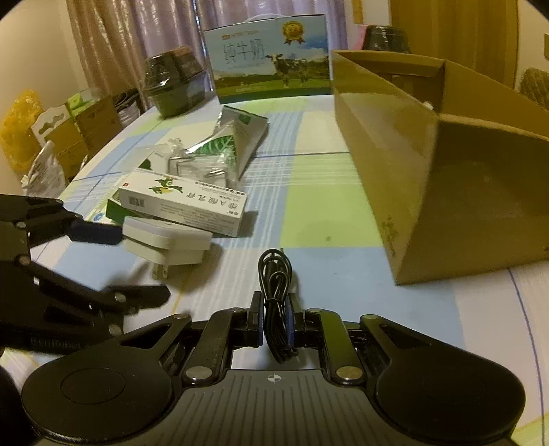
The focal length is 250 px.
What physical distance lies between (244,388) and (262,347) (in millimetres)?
115

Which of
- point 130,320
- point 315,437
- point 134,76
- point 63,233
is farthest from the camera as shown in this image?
point 134,76

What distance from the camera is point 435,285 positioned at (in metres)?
0.17

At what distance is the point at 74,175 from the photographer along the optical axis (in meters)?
0.99

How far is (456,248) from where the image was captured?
0.476 ft

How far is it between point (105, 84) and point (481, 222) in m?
2.19

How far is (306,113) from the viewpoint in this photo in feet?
1.47

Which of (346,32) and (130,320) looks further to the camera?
(346,32)

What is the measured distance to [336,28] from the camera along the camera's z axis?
40.66 inches

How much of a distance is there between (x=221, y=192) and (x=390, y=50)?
0.46 meters

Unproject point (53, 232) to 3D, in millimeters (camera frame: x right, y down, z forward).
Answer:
(-165, -3, 140)

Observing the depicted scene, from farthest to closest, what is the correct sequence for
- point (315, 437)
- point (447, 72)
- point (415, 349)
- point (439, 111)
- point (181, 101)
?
point (181, 101)
point (439, 111)
point (447, 72)
point (415, 349)
point (315, 437)

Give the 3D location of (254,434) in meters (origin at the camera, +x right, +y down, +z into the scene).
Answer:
(-0.004, 0.037, 0.038)

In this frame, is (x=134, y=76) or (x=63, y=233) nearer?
(x=63, y=233)

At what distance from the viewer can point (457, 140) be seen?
3.68 inches

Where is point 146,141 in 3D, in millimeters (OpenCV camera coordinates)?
(-277, -209, 485)

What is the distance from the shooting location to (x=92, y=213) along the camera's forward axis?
12.74 inches

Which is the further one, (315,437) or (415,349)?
(415,349)

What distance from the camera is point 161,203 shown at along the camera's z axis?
220 millimetres

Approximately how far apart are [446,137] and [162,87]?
608 mm

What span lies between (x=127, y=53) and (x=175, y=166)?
1.64 m

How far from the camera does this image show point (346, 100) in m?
0.28

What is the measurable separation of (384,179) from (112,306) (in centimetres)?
20.5
